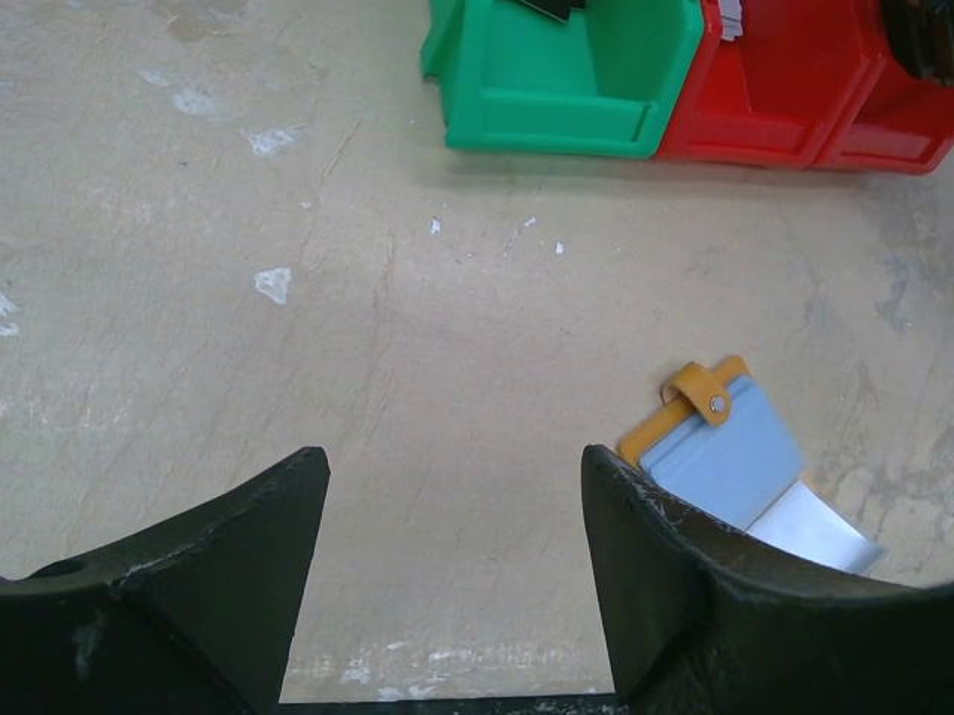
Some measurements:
Q: please estimate depth for the green bin at (x=620, y=52)
A. 87 centimetres
B. 53 centimetres
C. 20 centimetres
D. 32 centimetres
A: D. 32 centimetres
Q: For the green bin at (x=620, y=52), what's the left/right correction for the gripper?
A. 9 centimetres to the right
B. 9 centimetres to the left
A: A. 9 centimetres to the right
